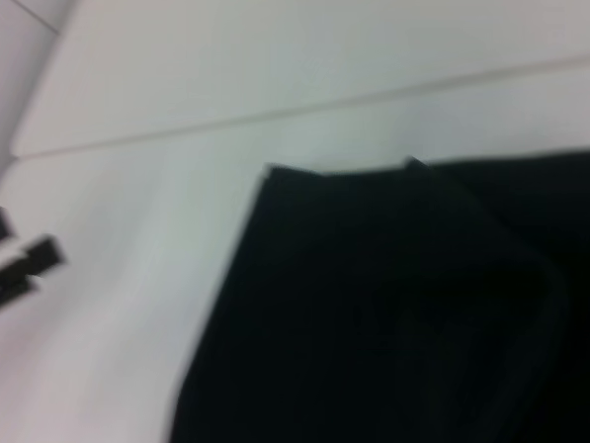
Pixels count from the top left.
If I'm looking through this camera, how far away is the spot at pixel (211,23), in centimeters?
60.1 cm.

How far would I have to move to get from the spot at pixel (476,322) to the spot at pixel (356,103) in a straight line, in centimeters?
19.2 cm.

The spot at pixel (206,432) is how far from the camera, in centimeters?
37.7 cm.

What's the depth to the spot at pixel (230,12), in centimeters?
58.9 cm.

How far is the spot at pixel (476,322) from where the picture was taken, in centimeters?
30.9 cm.

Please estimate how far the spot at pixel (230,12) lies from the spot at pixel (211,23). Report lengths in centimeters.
2.4 cm.

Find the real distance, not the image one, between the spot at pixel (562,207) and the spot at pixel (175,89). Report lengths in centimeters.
39.5 cm.

